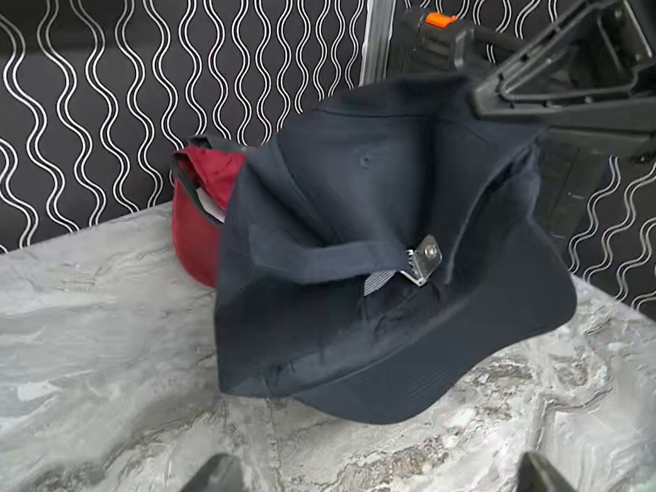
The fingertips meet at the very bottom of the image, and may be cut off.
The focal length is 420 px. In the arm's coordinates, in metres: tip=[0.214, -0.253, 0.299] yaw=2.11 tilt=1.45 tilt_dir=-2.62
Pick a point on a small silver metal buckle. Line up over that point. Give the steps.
Small silver metal buckle: at (424, 257)
Where the gripper would land: below the picture
Error right in the picture: about 0.028 m
Error up in the picture: about 0.127 m
Picture right, in the arm's axes = (cos(yaw), sin(yaw)) = (cos(2.11), sin(2.11)) = (-0.513, 0.858)
Picture up, in the arm's axes = (-sin(yaw), cos(yaw)) = (-0.858, -0.513)
Move = error right * picture right + error up * picture up = 0.028 * (-0.513, 0.858) + 0.127 * (-0.858, -0.513) = (-0.123, -0.041) m
Target = tip + move = (0.214, -0.253) + (-0.123, -0.041) = (0.091, -0.294) m
Distance to move = sqrt((-0.123)^2 + (-0.041)^2) = 0.130 m
Already lined up (within 0.02 m)? 0.130 >= 0.02, so no
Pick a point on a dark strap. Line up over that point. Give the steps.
Dark strap: at (306, 266)
Where the gripper would land: below the picture
Error right in the picture: about -0.032 m
Error up in the picture: about 0.124 m
Picture right, in the arm's axes = (cos(yaw), sin(yaw)) = (cos(2.11), sin(2.11)) = (-0.513, 0.858)
Picture up, in the arm's axes = (-sin(yaw), cos(yaw)) = (-0.858, -0.513)
Move = error right * picture right + error up * picture up = -0.032 * (-0.513, 0.858) + 0.124 * (-0.858, -0.513) = (-0.090, -0.091) m
Target = tip + move = (0.214, -0.253) + (-0.090, -0.091) = (0.124, -0.344) m
Distance to move = sqrt((-0.090)^2 + (-0.091)^2) = 0.128 m
Already lined up (within 0.02 m)? 0.128 >= 0.02, so no
